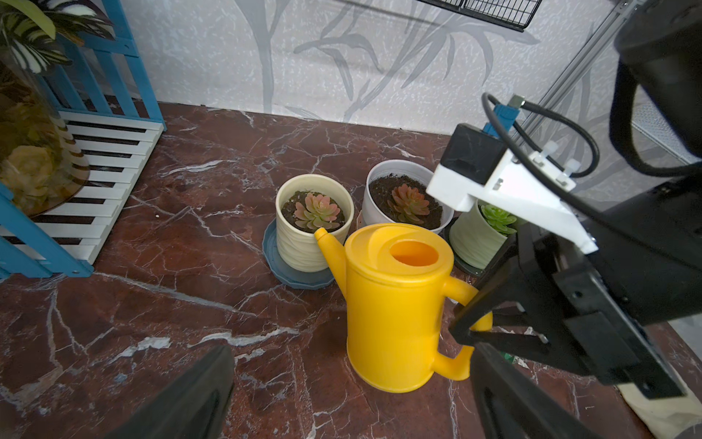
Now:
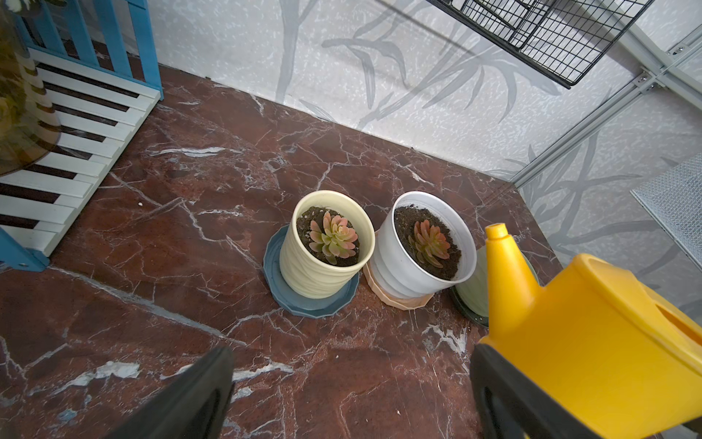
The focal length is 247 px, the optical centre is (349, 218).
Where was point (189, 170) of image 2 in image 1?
[194, 183]
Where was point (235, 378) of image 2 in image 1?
[248, 342]
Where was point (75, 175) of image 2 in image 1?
[104, 200]
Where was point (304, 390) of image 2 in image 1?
[310, 347]
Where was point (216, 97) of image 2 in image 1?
[211, 119]
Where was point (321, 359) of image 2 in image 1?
[323, 321]
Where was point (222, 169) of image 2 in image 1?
[221, 178]
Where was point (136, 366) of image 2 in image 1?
[167, 339]
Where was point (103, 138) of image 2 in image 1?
[122, 169]
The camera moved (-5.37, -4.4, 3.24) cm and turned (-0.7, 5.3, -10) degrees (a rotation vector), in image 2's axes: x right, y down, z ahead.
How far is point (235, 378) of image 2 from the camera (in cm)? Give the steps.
Match in image 1: (248, 342)
Lens distortion: small, but non-square pixels can throw off triangulation
Estimated depth ≈ 25.7 cm
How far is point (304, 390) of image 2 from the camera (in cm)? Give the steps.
Match in image 1: (310, 347)
Lens distortion: small, but non-square pixels can throw off triangulation
Estimated depth ≈ 27.6 cm
